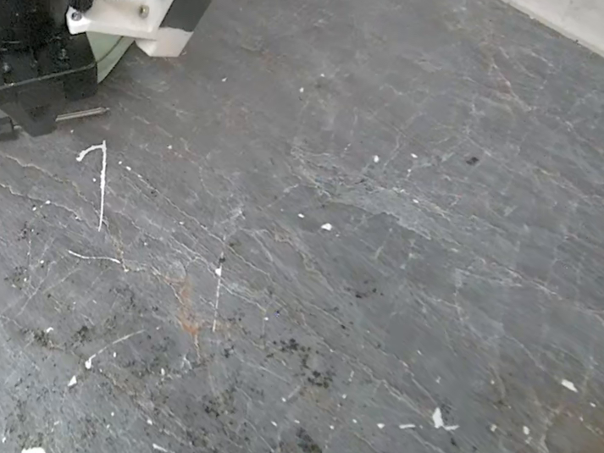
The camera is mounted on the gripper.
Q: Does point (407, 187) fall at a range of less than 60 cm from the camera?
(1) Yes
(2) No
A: 1
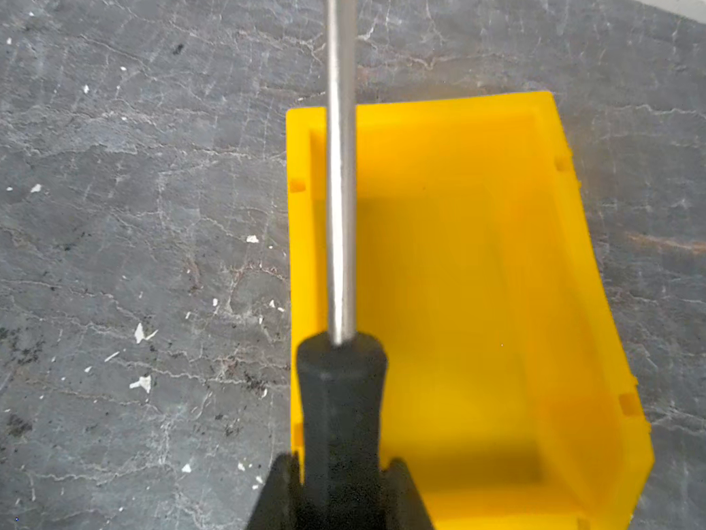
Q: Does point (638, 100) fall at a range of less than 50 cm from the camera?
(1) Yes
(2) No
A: 1
